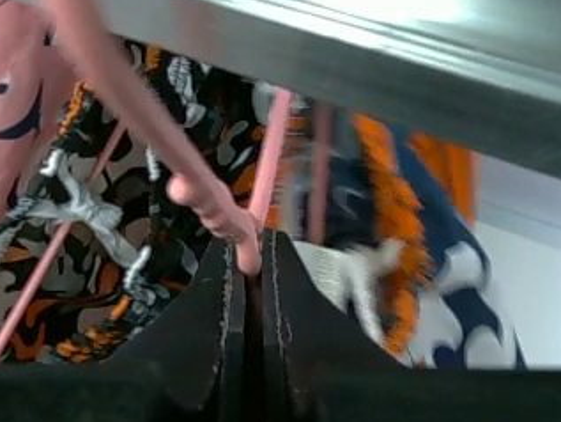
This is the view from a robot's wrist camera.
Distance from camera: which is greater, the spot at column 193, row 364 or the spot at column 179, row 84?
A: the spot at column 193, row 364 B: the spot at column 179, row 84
B: the spot at column 179, row 84
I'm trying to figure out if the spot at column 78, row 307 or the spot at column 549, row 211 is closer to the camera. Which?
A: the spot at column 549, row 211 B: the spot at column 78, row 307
B: the spot at column 78, row 307
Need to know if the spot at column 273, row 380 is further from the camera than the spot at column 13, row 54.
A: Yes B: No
B: No
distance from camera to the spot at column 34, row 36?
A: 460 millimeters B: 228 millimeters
A: 460 millimeters
